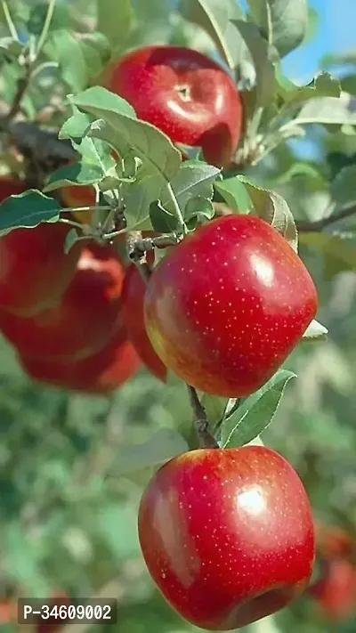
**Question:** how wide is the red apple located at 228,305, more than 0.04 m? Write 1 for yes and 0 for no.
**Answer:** 1

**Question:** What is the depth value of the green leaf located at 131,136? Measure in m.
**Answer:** approx. 0.672 m

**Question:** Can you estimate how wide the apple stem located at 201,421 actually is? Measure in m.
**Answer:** approx. 0.006 m

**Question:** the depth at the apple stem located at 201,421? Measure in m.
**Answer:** approx. 0.690 m

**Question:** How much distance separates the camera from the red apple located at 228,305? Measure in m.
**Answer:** approx. 0.646 m

